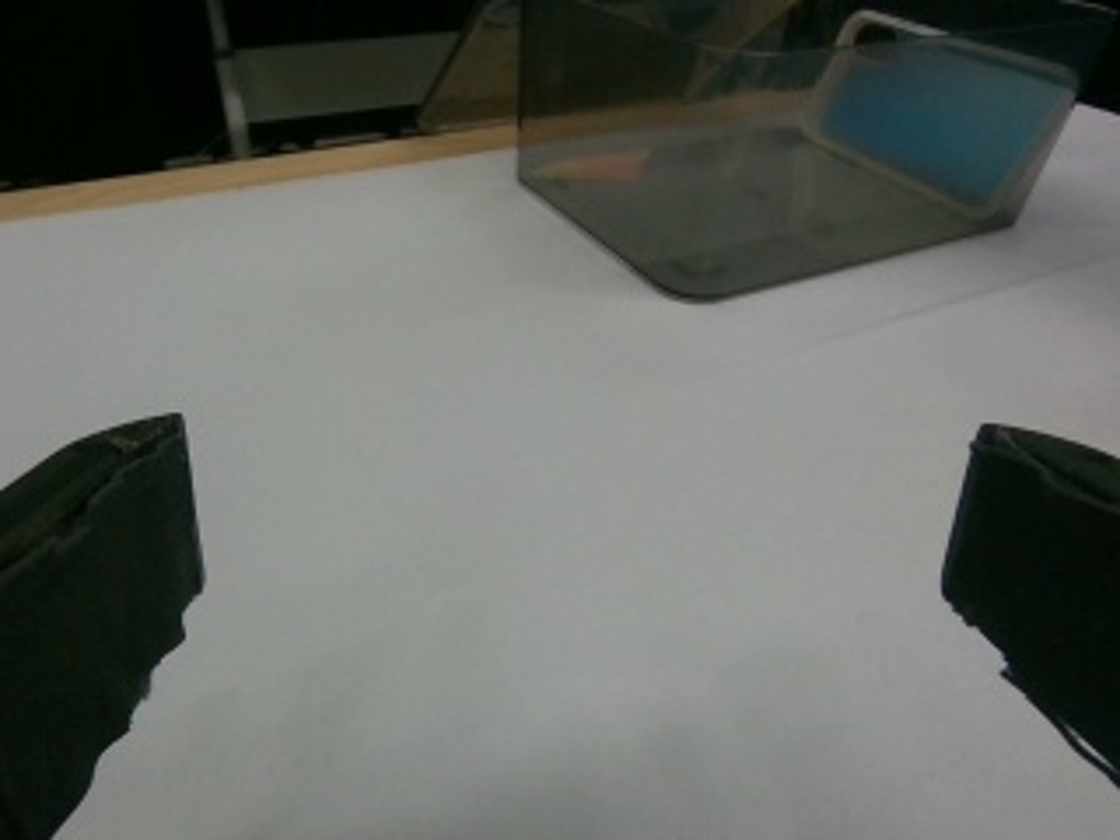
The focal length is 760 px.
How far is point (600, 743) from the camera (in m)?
0.17
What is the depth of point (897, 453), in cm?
24.8
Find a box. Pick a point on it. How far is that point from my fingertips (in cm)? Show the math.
Where the fingertips would meet: pixel (565, 471), depth ≈ 11.4 cm
Box: pixel (771, 141), depth ≈ 28.2 cm
Forward = object depth - fingertip depth = 28.2 - 11.4 = 16.8 cm
Right of the fingertips ≈ 9.1 cm
Down from the fingertips ≈ -11.1 cm
Total distance = √(forward² + right² + down²) = √(16.8² + 9.1² + (-11.1)²) = 22.1 cm
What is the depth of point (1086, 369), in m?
0.29
